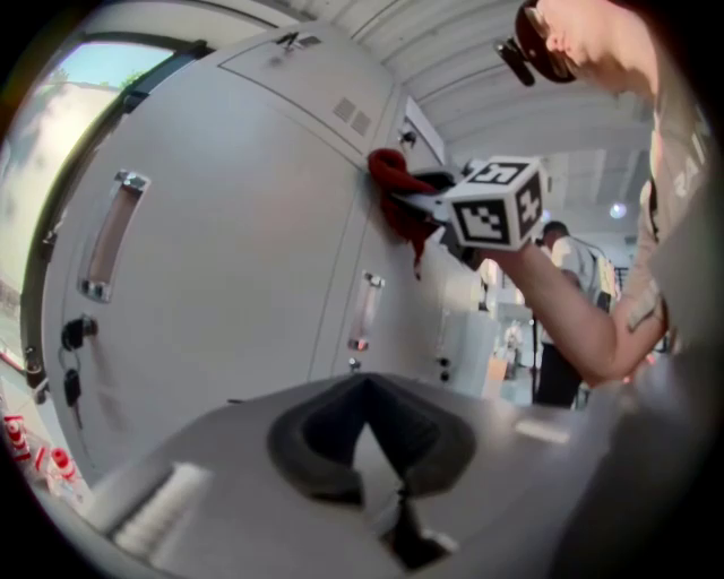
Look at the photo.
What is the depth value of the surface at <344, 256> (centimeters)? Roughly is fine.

21 cm

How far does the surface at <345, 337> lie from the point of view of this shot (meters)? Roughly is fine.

0.22 m

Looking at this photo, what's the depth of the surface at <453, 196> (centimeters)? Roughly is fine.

14 cm

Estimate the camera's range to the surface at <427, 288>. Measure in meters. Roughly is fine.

0.36 m

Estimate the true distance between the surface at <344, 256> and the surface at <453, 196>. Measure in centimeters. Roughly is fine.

14 cm

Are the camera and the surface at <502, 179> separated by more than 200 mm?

no

